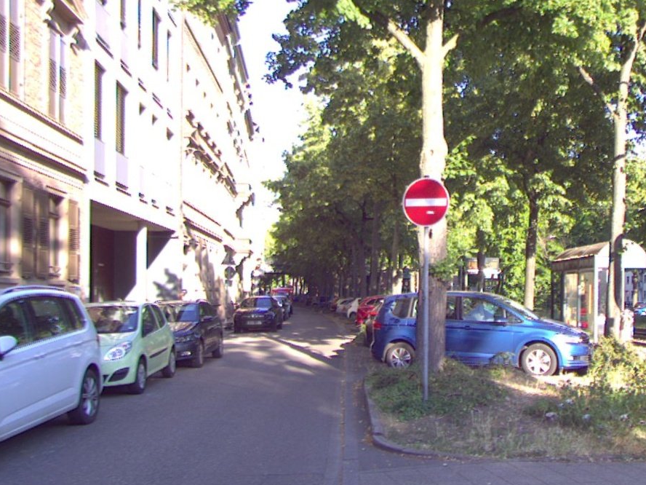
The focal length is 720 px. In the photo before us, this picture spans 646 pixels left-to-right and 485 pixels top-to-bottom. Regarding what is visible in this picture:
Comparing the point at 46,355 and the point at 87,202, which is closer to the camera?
the point at 46,355

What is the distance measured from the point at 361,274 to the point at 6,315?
34.5 metres

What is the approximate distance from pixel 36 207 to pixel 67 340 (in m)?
9.81

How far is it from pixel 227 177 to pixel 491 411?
1512 inches

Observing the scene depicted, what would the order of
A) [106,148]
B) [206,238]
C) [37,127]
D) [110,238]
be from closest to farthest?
[37,127] < [106,148] < [110,238] < [206,238]

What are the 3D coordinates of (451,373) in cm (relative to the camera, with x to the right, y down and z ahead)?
(177, 174, 974)

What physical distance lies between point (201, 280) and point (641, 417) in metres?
32.3

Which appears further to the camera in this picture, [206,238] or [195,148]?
[206,238]

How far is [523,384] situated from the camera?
34.0 feet

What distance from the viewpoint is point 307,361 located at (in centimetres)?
1707

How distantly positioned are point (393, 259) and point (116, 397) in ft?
45.0

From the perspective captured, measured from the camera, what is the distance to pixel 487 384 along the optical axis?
30.2ft

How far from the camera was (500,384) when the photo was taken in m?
9.80

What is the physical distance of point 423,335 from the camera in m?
11.3

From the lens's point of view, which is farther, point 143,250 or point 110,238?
point 110,238

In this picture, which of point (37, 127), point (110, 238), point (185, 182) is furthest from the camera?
point (185, 182)

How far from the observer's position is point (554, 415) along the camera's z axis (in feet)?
26.2

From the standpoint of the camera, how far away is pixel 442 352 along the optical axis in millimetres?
13934

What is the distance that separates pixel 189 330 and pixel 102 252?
15319mm

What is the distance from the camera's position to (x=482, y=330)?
13.6 metres

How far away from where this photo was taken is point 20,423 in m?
7.19

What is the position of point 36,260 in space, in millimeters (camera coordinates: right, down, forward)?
(-6614, 426, 17301)

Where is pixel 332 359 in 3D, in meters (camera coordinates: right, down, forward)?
(0.24, 2.78, 17.73)
